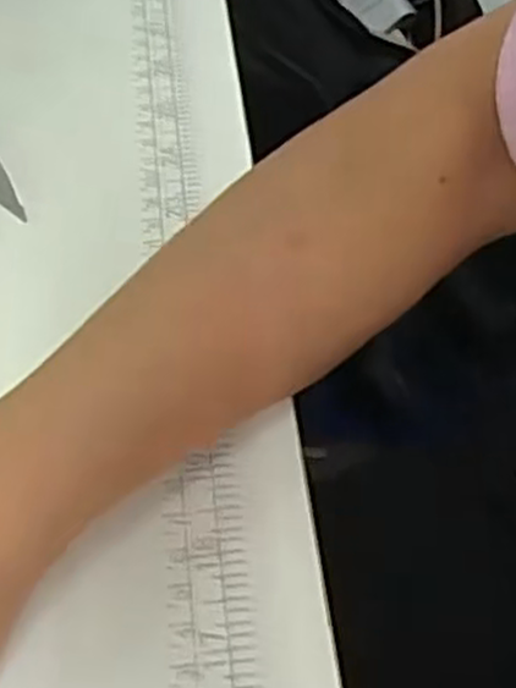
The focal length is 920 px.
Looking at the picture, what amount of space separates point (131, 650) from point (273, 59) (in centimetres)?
35.6

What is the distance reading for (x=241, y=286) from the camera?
0.850ft

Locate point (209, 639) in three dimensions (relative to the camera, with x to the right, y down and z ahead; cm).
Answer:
(-1.3, 7.8, 26.3)

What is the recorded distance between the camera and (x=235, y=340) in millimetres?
257

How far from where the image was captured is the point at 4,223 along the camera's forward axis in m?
0.340

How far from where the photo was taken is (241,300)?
0.257 meters

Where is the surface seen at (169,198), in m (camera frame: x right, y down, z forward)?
(-0.034, -0.055, 0.341)

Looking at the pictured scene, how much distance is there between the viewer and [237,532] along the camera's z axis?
278 mm

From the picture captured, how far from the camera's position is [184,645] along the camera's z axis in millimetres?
263

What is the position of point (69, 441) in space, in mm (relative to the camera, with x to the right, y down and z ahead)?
(-49, 24, 247)

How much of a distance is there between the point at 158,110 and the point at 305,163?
10.6 cm

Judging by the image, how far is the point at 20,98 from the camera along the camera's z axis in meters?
0.367

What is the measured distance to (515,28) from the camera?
26.6 centimetres

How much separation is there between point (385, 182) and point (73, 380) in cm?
10.9

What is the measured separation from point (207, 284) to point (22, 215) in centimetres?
11.3

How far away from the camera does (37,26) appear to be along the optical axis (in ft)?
1.299

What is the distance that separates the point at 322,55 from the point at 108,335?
1.045 ft
